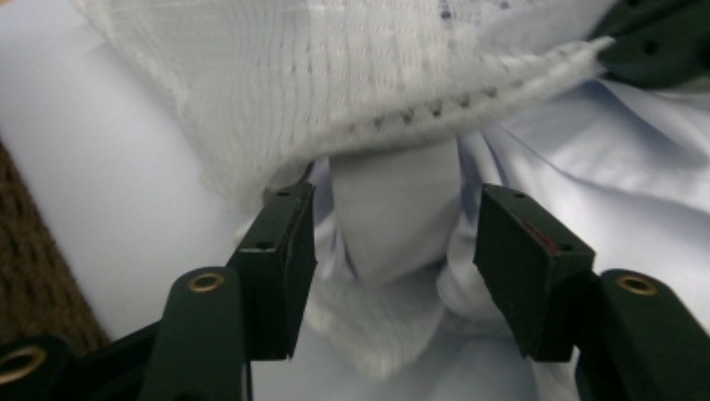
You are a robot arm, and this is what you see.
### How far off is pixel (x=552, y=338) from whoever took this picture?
~0.069 metres.

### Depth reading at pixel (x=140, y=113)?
~0.232 metres.

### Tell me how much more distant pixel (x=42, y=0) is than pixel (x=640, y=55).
~0.176 metres.

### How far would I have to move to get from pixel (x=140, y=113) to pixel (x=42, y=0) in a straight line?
~0.122 metres.

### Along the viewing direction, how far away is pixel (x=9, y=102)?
~0.236 metres.

